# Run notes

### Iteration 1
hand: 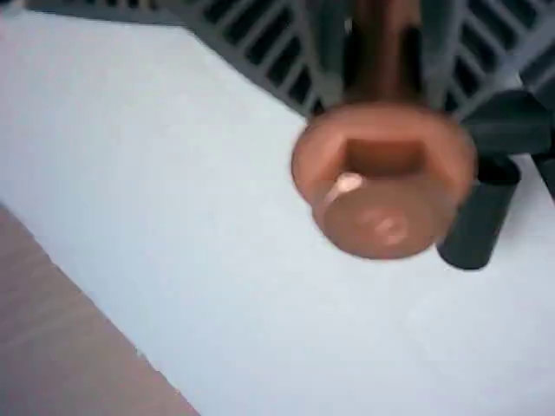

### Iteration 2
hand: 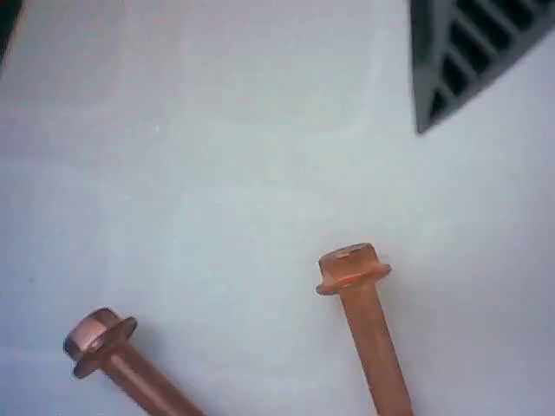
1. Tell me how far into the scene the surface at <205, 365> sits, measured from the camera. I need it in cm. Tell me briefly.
It's roughly 23.5 centimetres from the lens.
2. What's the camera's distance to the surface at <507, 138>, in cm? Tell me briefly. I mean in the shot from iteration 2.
That's 23.2 centimetres.
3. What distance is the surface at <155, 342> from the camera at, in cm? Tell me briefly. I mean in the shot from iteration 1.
It's roughly 18.8 centimetres from the lens.
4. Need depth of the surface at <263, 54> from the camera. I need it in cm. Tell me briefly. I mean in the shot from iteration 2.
22.7 centimetres, roughly.
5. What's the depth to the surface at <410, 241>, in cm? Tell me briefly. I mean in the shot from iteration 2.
Around 23.5 centimetres.
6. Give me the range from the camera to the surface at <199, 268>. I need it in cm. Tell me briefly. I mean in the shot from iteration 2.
Roughly 23.4 centimetres from the viewpoint.
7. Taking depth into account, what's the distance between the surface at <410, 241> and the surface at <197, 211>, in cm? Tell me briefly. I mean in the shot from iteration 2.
12.8 centimetres or so.
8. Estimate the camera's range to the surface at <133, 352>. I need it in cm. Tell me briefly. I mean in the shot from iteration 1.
The surface at <133, 352> sits about 18.3 centimetres away.
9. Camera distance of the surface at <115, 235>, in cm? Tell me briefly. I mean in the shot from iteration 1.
Somewhere near 20.5 centimetres.
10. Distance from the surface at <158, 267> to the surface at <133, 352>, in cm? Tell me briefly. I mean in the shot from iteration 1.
It's about 4.2 centimetres.
